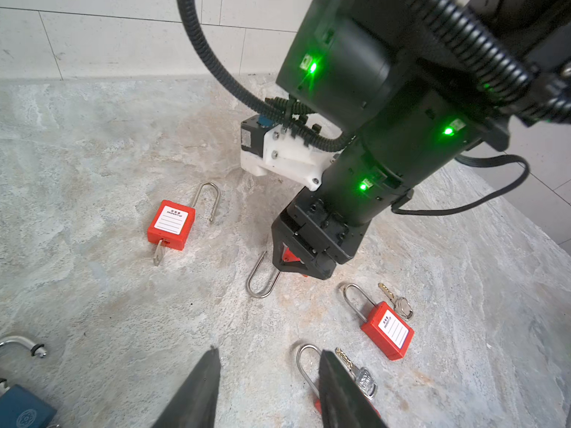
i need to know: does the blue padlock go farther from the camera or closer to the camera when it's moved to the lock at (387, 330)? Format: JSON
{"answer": "farther"}

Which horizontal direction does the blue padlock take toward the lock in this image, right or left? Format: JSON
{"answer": "right"}

